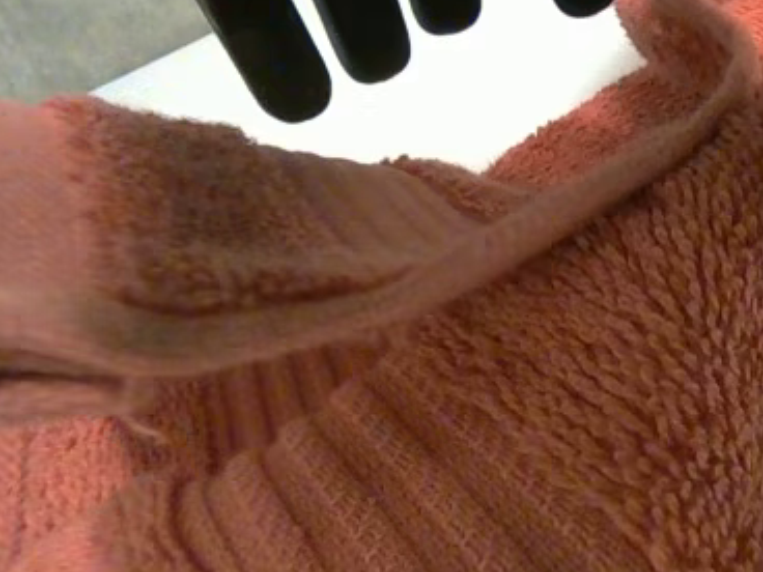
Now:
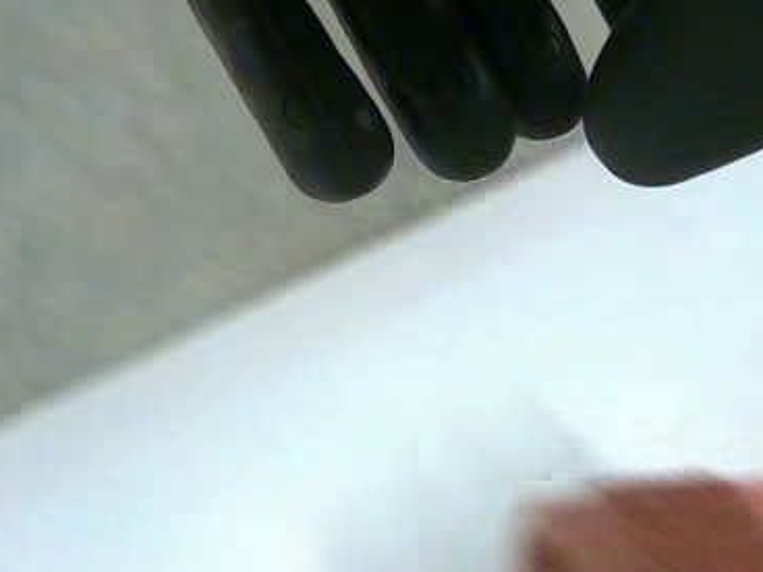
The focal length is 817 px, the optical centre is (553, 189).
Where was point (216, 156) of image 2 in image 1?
out of view
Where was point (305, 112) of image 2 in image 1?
moved
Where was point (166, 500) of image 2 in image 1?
out of view
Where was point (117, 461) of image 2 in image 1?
out of view
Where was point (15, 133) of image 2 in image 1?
out of view
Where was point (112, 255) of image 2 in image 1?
out of view
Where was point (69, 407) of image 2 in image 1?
out of view
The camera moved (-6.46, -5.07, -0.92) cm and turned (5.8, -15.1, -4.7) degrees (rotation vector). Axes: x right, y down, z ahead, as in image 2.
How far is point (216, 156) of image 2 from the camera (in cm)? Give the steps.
In image 1: out of view, so can't triangulate
Depth by eye ≈ 58.6 cm
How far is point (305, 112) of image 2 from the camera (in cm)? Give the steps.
In image 1: it moved, so can't triangulate
Depth by eye ≈ 11.9 cm
